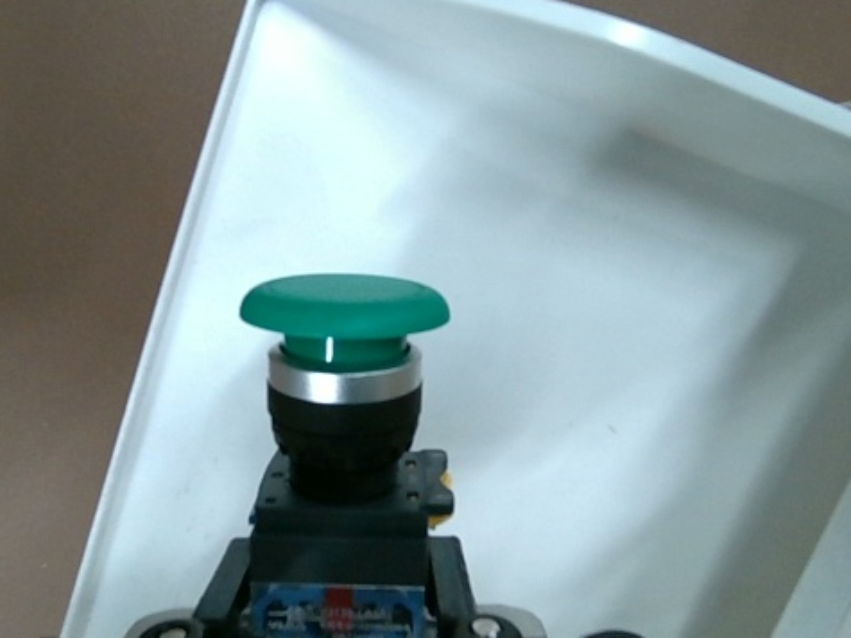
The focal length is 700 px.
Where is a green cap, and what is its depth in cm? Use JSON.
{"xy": [339, 321], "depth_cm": 13.1}
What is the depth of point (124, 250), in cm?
27.3
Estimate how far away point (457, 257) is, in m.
0.188
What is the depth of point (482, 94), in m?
0.162
